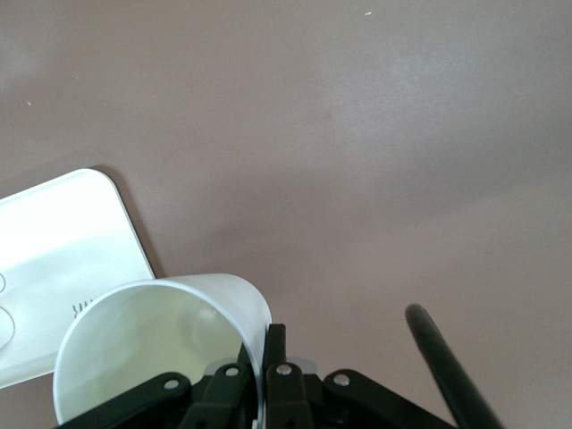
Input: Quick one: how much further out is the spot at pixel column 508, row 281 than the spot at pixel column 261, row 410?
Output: about 0.264 m
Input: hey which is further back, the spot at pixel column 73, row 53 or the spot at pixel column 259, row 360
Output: the spot at pixel column 73, row 53
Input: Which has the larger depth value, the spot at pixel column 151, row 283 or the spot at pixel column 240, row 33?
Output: the spot at pixel column 240, row 33
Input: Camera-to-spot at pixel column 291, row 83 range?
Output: about 0.366 m
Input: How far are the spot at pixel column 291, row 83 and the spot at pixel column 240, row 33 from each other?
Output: about 0.074 m
